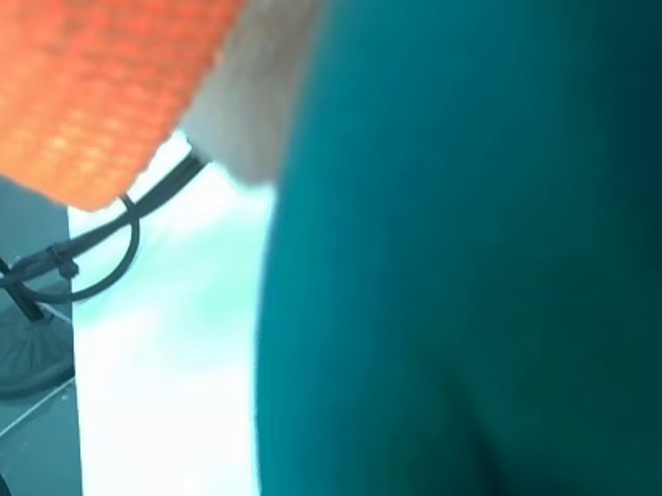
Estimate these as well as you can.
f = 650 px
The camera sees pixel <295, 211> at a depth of 6.4 centimeters.
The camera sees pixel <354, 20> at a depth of 6.2 centimeters.
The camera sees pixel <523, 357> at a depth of 5.8 centimeters.
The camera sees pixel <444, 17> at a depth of 6.1 centimeters.
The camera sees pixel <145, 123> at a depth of 7.8 centimeters.
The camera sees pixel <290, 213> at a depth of 6.4 centimeters.
